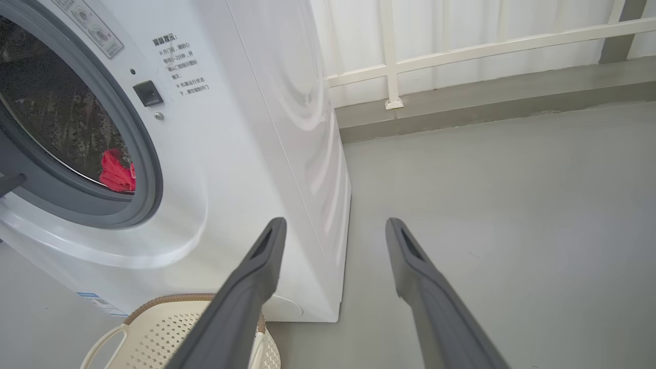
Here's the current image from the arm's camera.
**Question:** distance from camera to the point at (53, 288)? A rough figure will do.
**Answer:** 75 cm

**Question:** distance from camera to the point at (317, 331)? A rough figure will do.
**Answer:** 46 cm

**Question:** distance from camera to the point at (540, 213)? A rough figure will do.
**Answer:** 53 cm

